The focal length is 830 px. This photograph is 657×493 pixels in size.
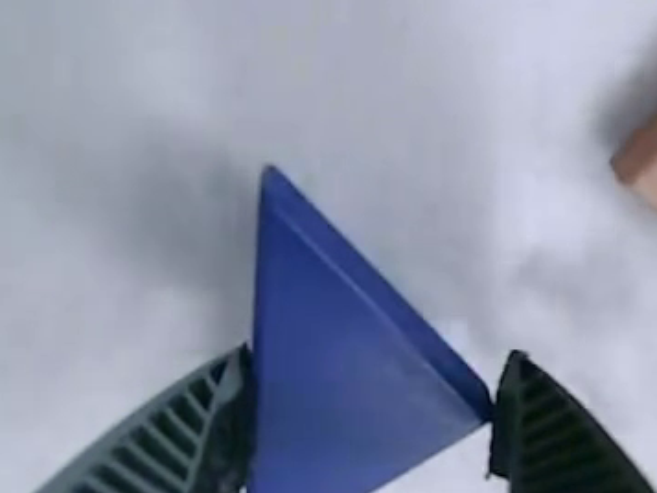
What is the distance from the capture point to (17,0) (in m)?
0.107

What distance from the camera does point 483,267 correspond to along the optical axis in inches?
5.06

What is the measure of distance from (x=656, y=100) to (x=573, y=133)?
1.1cm

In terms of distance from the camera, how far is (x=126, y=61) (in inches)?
4.44

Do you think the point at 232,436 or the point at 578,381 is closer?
the point at 232,436

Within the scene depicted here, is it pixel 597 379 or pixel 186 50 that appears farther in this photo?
pixel 597 379

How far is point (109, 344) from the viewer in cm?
13.0

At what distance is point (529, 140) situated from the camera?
0.393 ft

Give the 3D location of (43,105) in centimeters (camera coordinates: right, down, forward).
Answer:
(-4.0, -2.0, 11.5)

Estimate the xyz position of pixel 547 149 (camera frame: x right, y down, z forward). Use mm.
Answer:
(31, -14, 121)

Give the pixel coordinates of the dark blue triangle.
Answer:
[330, 344]

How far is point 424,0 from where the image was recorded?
11.0 centimetres

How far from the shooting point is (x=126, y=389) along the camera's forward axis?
0.135m

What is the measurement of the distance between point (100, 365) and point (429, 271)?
0.054 metres

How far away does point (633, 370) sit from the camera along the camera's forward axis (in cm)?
13.2

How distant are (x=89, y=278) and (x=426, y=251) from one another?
5.1 centimetres

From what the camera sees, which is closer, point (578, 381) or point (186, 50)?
point (186, 50)

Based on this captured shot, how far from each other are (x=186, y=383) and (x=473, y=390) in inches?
1.63
